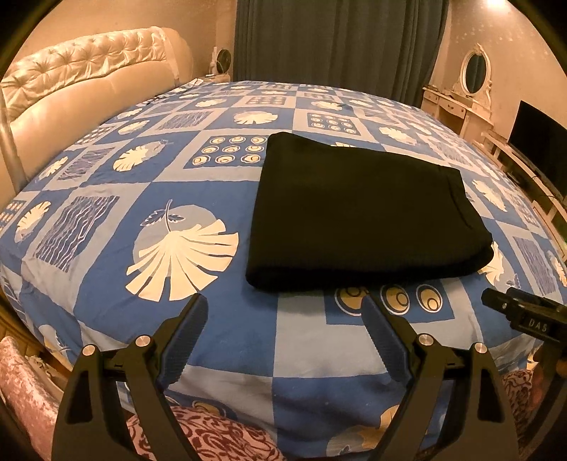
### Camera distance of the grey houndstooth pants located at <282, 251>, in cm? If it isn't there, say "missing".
missing

### Locate a bed with one point. If it isn't there, say "missing".
<212, 354>

